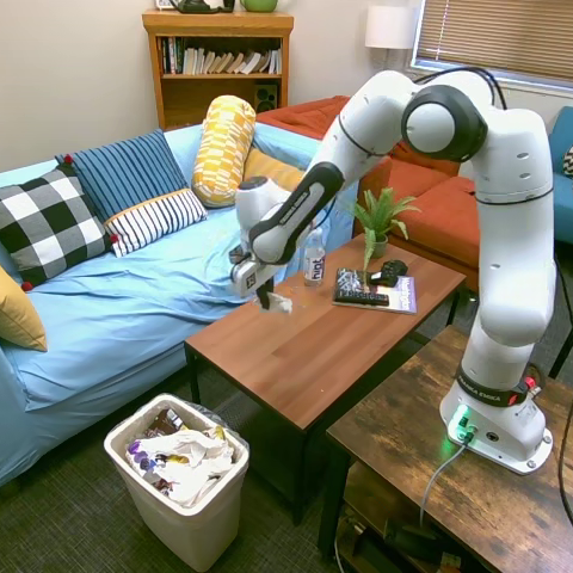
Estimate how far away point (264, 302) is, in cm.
119.2
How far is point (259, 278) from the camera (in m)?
1.11
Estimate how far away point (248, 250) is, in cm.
106.4
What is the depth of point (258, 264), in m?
1.09
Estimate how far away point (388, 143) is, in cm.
80.3
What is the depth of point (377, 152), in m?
0.81
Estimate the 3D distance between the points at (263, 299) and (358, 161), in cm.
46.9
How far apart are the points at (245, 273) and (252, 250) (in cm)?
5.6
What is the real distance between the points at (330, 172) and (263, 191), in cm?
20.1
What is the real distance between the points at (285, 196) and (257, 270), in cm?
19.8
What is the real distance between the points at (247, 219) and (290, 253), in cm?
14.6
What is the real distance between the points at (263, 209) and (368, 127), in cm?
30.3
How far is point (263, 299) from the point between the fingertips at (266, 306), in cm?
3.8
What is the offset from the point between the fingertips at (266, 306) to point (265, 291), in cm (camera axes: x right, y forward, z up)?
-0.2, -4.8, 3.7
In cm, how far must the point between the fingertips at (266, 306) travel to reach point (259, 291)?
6.2
